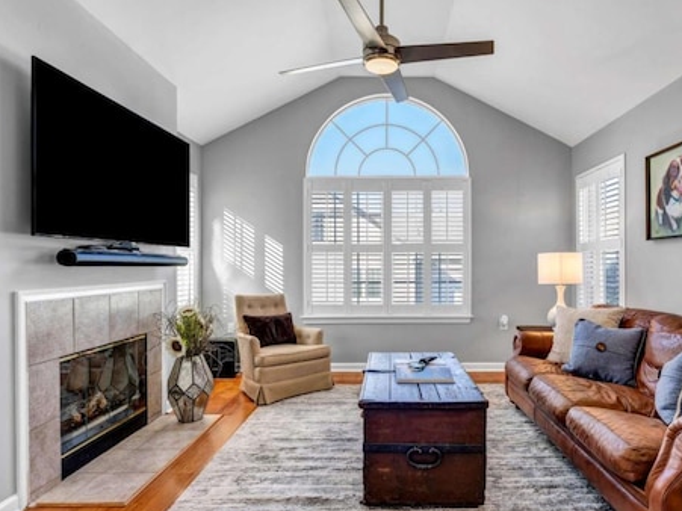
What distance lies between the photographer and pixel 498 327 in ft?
17.6

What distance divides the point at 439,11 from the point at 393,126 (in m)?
1.71

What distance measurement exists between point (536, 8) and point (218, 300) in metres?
4.38

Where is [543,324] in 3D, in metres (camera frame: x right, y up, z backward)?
(2.42, -0.82, -5.36)

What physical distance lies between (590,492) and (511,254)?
131 inches

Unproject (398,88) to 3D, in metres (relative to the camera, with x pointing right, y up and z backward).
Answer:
(0.40, 1.12, -3.20)

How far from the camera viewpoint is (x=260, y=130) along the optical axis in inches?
227

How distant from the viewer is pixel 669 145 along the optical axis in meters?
3.44

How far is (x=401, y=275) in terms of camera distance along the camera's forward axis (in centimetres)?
556

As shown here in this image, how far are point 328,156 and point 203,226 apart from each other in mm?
1689

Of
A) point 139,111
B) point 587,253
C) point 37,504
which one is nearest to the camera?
point 37,504

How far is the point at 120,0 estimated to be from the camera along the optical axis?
3.23 metres

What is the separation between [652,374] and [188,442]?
3194 millimetres

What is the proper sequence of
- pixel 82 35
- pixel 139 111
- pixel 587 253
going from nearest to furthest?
pixel 82 35 → pixel 139 111 → pixel 587 253

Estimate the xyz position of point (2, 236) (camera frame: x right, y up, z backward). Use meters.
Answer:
(-1.63, 0.09, -2.50)

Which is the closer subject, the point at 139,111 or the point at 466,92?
the point at 139,111

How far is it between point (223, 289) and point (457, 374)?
3485mm

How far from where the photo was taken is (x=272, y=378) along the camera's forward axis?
438 cm

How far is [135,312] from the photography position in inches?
143

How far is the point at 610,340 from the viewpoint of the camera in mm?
3163

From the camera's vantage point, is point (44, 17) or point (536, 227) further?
point (536, 227)

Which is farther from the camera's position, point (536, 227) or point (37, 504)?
point (536, 227)

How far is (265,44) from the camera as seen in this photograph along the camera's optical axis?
4.31 meters
